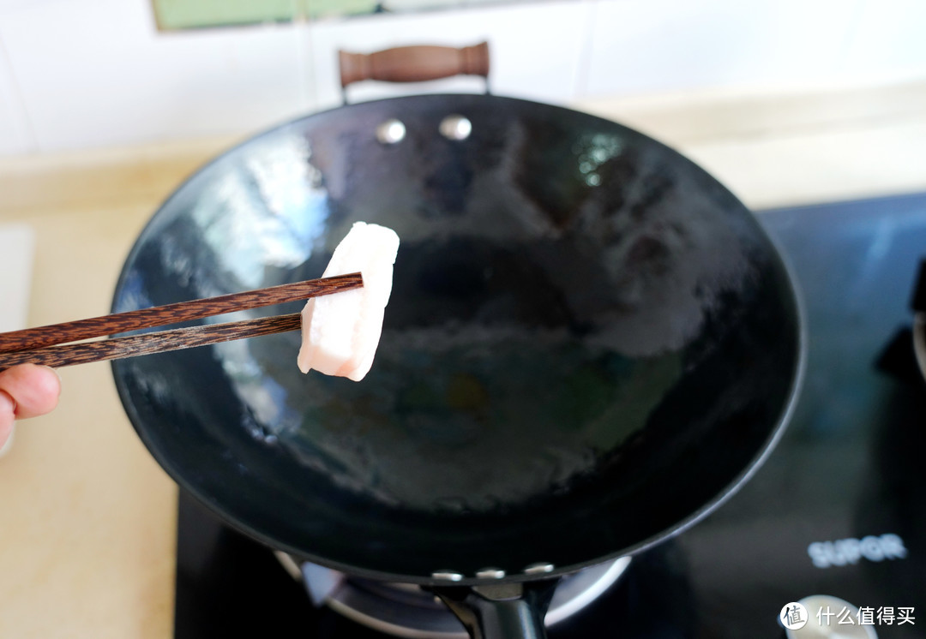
The width of the piece of pork fat is 30 mm.
The width of the wok rim is 300 mm.
The estimated length of the wooden wok handle is 85 mm.
Along its longest axis, the piece of pork fat measures 67 mm.
Measured point to point, the wok rim at <516, 576> and the piece of pork fat at <351, 311> are 132 mm apart.
Of the wooden wok handle and the piece of pork fat, the one farther from the camera is the wooden wok handle.
